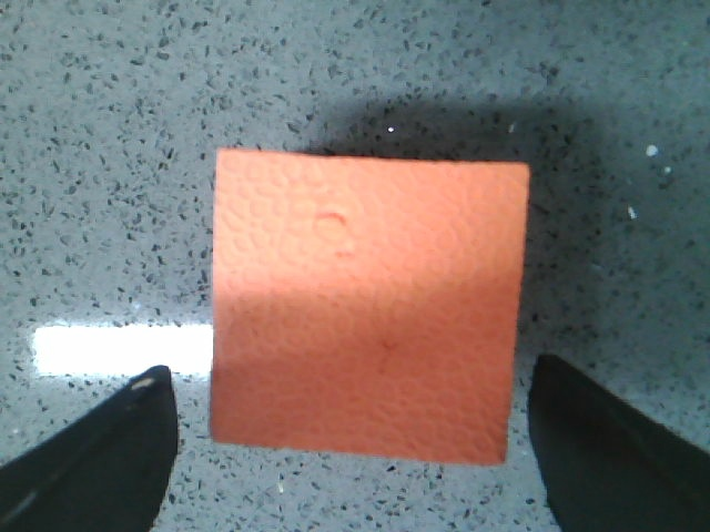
In this picture, how far from the camera is pixel column 612, row 208?
6.4 in

In this picture, how far from the camera is pixel column 486, row 44?
6.3 in

In this picture, how far from the camera is pixel column 436, row 268?
4.1 in

